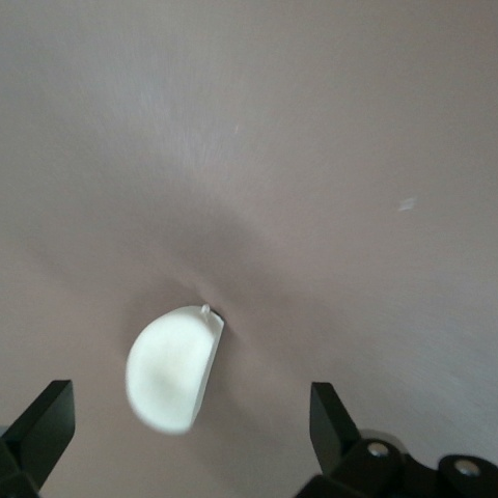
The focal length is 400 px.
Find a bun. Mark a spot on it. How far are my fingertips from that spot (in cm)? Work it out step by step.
Where the fingertips would meet: pixel (191, 405), depth ≈ 16.4 cm
Bun: pixel (173, 367), depth ≈ 20.8 cm
Forward = object depth - fingertip depth = 20.8 - 16.4 = 4.4 cm
Right of the fingertips ≈ -1.2 cm
Down from the fingertips ≈ -0.3 cm
Total distance = √(forward² + right² + down²) = √(4.4² + (-1.2)² + (-0.3)²) = 4.6 cm
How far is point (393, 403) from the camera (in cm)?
22.6
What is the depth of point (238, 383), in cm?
23.9
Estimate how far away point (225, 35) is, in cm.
22.4
